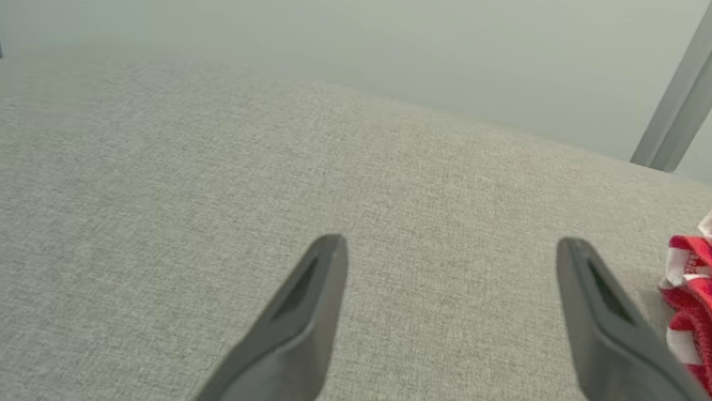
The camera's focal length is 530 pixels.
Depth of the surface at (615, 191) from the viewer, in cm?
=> The depth is 35.8 cm.
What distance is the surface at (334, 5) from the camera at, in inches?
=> 27.7 in.
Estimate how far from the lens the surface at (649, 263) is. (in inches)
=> Approximately 11.2 in.
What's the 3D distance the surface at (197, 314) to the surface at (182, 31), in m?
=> Best guess: 0.647 m.
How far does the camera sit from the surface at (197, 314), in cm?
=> The camera is 22.0 cm from the surface at (197, 314).
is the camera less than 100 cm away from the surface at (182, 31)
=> yep
